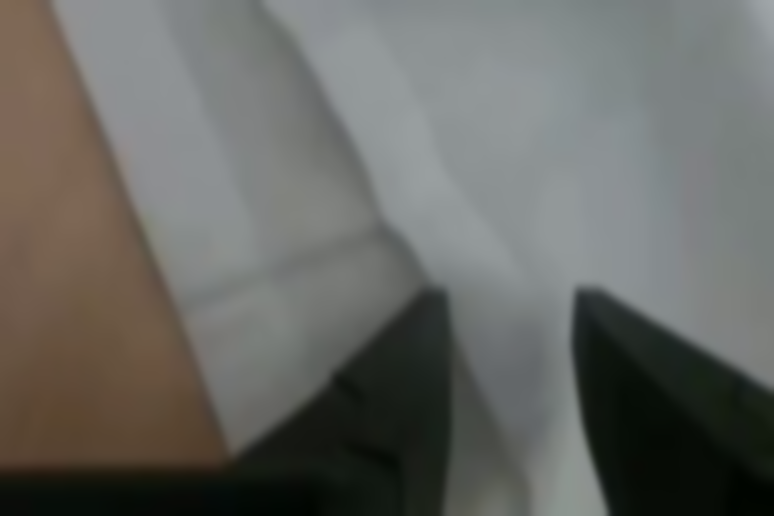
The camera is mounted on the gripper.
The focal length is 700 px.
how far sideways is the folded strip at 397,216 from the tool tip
1.8 cm left.

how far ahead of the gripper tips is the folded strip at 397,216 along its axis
1.1 cm.

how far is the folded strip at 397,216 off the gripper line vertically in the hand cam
1.2 cm up.

